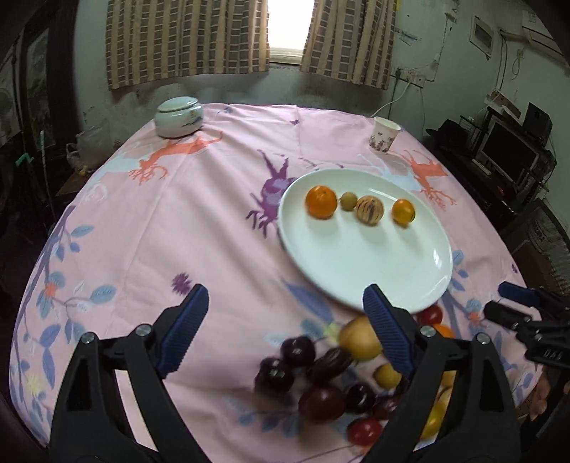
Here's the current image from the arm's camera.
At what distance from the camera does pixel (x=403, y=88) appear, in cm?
It's about 95.6 cm away.
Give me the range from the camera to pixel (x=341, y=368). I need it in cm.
Roughly 14.8 cm.
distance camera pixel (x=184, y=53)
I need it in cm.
71.8 cm.
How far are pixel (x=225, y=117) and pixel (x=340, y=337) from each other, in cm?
Roughly 59.8 cm in a straight line.
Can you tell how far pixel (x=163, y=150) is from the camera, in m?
It's about 0.421 m away.
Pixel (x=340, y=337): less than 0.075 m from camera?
No
